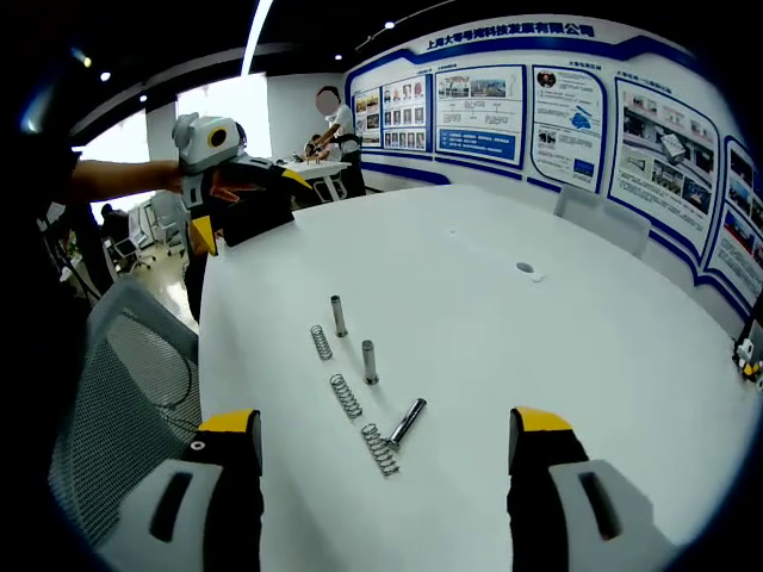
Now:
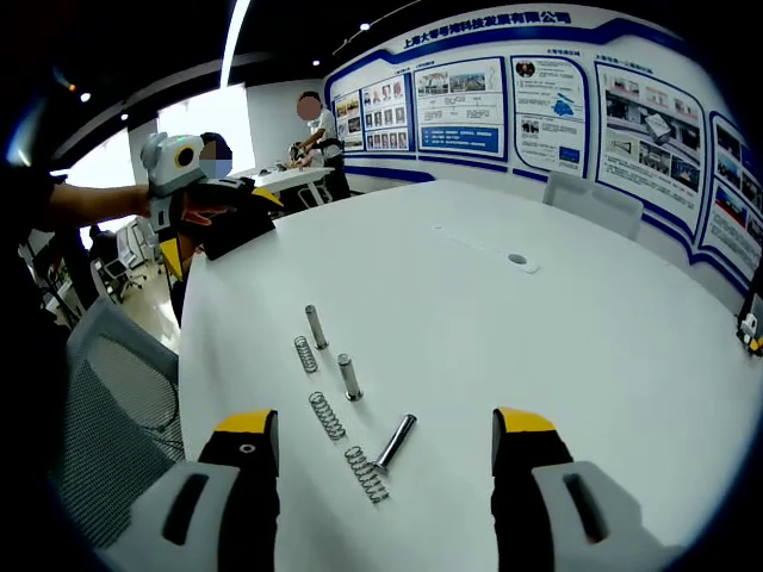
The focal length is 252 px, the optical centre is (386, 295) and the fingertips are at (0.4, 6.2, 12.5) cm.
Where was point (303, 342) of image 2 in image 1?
[319, 331]
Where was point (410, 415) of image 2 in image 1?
[421, 399]
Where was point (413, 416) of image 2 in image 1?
[424, 400]
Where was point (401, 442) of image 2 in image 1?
[412, 422]
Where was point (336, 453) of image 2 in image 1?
[353, 430]
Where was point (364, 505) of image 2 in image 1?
[377, 478]
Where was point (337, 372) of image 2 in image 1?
[358, 357]
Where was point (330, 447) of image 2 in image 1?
[348, 425]
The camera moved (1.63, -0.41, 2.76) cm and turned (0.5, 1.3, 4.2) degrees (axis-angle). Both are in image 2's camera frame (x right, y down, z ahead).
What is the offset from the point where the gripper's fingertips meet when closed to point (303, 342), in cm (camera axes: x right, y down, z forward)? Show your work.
In image 1: (319, 331)
Lens distortion: too large to triangulate
Estimated depth ≈ 28.9 cm
Right of the camera ≈ -10.0 cm
Down from the camera ≈ 5.7 cm
Offset = (right, down, depth) − fingertips = (-10.0, 5.7, 28.9) − (0.4, 6.2, 12.5) = (-10.4, -0.5, 16.4) cm
If I closed now, would that point be between the fingertips? no
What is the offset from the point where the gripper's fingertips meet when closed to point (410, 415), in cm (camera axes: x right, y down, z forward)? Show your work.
In image 1: (421, 399)
Lens distortion: too large to triangulate
Estimated depth ≈ 20.6 cm
Right of the camera ≈ 2.2 cm
Down from the camera ≈ 10.7 cm
Offset = (right, down, depth) − fingertips = (2.2, 10.7, 20.6) − (0.4, 6.2, 12.5) = (1.8, 4.5, 8.1) cm
If I closed now, would that point be between the fingertips? no
